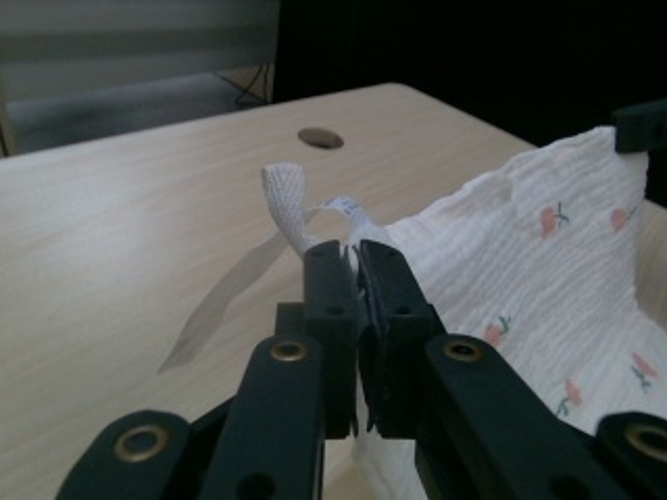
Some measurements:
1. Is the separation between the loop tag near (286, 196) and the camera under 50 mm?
No.
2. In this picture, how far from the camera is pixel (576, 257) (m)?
That's 0.261 m.
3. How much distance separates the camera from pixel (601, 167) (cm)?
The depth is 26.7 cm.
